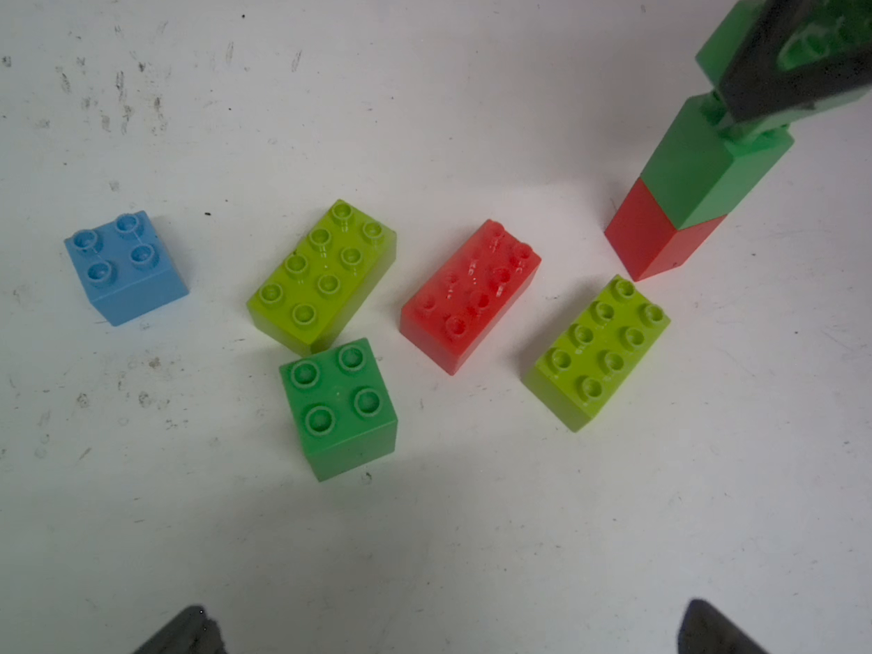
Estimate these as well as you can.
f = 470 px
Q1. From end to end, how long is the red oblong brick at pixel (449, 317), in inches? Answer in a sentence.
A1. It measures roughly 2.6 inches.

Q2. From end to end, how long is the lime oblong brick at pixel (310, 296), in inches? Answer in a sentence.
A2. It measures roughly 2.6 inches.

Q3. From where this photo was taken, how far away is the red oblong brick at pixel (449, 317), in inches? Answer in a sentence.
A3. It's 7.8 inches away.

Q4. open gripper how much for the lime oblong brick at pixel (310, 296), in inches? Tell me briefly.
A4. 1.3 inches wide.

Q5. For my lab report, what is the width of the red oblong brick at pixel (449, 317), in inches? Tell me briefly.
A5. Looks like 1.3 inches.

